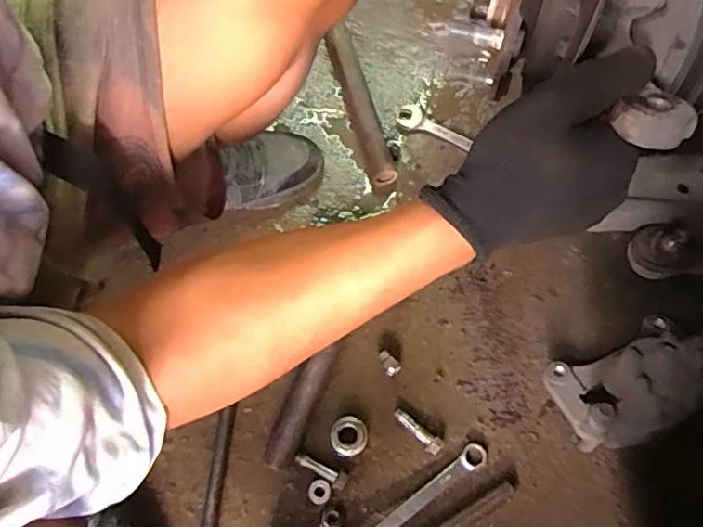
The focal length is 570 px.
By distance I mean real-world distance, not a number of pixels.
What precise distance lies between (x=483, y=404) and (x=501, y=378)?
0.038 metres

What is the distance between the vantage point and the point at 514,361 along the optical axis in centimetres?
65.5

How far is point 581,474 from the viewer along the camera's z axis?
1.994ft

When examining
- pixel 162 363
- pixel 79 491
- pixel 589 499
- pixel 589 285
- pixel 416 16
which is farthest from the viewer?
pixel 416 16

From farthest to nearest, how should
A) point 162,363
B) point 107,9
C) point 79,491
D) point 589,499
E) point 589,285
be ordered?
point 589,285, point 589,499, point 107,9, point 162,363, point 79,491

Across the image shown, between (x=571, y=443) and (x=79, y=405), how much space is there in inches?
20.83

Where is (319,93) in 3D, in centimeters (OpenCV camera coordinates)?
(-4.4, -23.9, 79.9)

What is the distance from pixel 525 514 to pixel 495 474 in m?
0.048

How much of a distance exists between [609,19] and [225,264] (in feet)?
0.914

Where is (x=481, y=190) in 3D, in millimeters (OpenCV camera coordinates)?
(71, -40, 311)

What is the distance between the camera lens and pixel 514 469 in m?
0.613

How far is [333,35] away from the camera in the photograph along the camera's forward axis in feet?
2.577

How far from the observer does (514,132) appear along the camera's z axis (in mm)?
305

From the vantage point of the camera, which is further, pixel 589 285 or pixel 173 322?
pixel 589 285

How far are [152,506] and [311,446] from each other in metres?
0.179

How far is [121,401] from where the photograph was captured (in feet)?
0.950

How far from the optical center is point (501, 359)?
0.656m

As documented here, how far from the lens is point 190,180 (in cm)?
48.3

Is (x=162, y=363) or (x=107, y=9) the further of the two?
(x=107, y=9)

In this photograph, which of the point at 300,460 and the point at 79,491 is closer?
the point at 79,491

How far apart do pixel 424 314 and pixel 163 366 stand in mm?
416

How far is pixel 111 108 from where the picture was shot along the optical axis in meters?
0.397

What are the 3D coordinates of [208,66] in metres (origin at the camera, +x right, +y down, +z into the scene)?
(-0.095, -0.132, 0.381)
